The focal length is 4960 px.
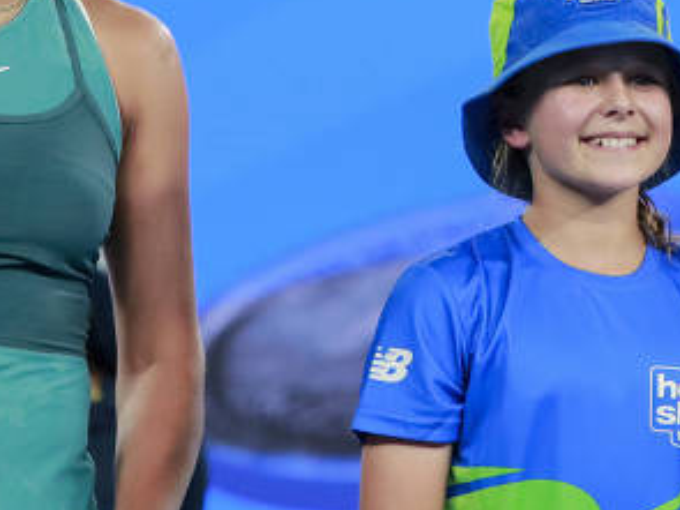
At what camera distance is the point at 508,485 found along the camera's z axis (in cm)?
539

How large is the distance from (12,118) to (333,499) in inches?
205

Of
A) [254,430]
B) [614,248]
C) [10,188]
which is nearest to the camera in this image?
[10,188]

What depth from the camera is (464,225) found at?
10.1 m

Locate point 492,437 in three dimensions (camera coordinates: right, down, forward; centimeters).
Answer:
(17, 20, 541)

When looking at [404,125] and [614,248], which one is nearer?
[614,248]

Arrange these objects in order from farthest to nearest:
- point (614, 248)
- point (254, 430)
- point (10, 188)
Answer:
point (254, 430)
point (614, 248)
point (10, 188)

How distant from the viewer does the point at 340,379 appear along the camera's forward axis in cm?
1012

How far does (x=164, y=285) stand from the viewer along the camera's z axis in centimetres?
524

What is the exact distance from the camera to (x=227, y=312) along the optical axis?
394 inches

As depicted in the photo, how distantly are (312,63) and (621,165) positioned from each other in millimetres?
4537

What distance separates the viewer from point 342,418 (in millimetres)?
10085

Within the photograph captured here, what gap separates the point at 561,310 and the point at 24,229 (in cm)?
88

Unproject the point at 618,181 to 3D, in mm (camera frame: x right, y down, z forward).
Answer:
(319, -84, 5672)

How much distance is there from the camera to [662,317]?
557cm

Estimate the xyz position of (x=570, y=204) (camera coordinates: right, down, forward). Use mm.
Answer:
(268, -59, 5760)

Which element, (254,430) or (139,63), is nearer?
(139,63)

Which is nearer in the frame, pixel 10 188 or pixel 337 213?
pixel 10 188

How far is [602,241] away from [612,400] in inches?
14.9

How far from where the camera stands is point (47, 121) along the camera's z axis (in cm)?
488

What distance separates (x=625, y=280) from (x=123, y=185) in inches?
28.8

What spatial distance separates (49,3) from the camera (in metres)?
5.08

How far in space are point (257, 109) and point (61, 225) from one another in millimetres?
5295
